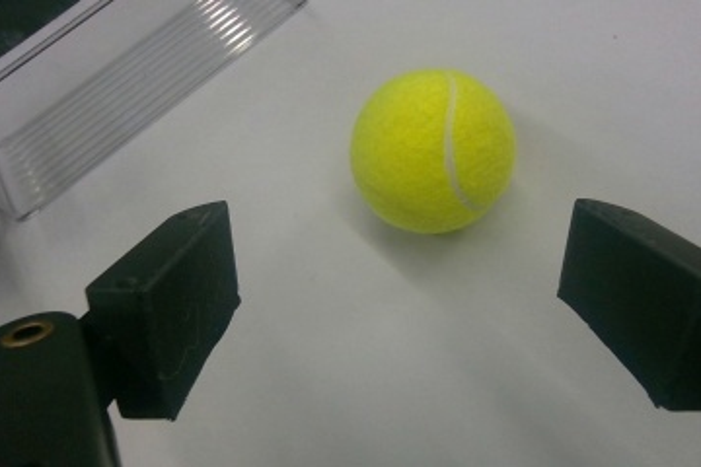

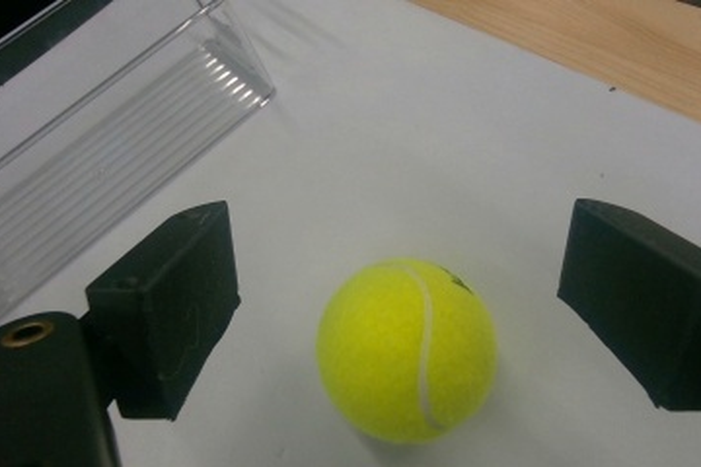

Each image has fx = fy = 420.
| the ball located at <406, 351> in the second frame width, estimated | 6.2 cm. |
